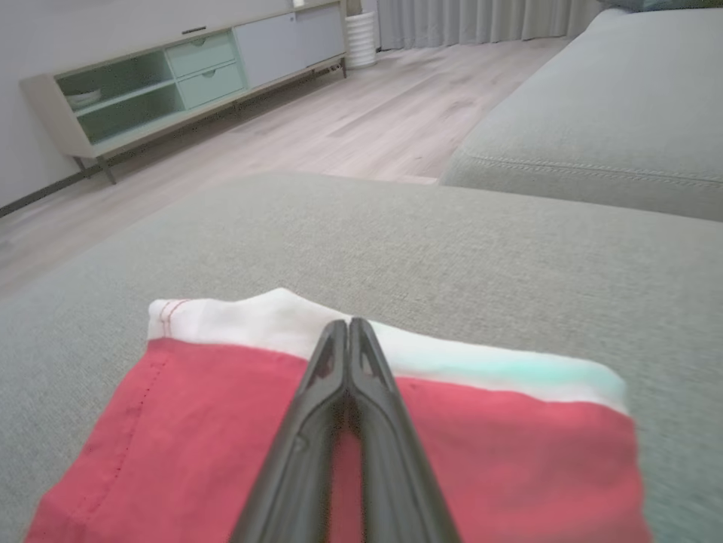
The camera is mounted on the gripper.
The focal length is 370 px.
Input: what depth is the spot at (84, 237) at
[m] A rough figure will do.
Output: ~1.3 meters
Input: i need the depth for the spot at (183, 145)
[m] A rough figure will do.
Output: ~2.1 meters
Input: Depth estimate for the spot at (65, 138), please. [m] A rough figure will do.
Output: ~1.7 meters
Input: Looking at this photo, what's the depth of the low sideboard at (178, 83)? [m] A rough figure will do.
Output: ~1.9 meters
